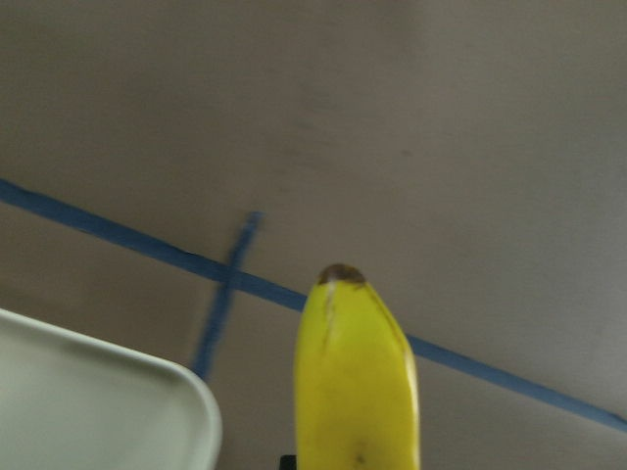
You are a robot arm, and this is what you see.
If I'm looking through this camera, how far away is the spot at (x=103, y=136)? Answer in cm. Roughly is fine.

23 cm

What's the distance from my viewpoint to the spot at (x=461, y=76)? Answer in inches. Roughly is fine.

12 in

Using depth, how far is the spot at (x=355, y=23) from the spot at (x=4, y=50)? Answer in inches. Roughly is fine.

7 in

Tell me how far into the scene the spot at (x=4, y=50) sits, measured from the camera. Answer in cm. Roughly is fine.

21 cm

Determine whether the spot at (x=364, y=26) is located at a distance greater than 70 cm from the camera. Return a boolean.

False

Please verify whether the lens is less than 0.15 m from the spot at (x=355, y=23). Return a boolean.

False

